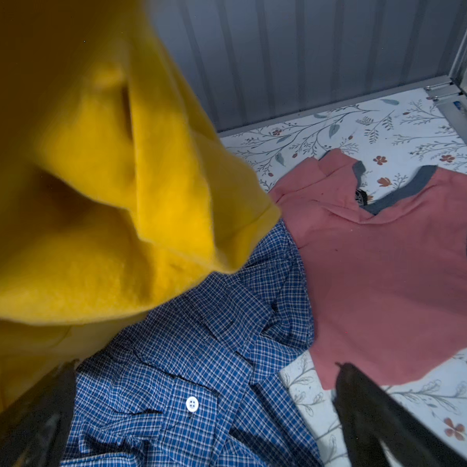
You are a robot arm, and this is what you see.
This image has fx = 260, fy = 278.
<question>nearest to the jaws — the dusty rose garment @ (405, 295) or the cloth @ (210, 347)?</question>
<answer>cloth</answer>
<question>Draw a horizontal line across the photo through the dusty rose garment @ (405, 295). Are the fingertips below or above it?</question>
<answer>below</answer>
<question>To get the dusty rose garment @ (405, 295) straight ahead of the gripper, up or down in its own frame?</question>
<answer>down</answer>
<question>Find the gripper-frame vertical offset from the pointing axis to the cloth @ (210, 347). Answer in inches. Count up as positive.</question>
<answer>-5.7</answer>
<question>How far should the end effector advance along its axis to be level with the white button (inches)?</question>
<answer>3.7</answer>
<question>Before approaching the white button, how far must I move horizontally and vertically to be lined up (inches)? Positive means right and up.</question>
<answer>(-0.5, -6.8)</answer>
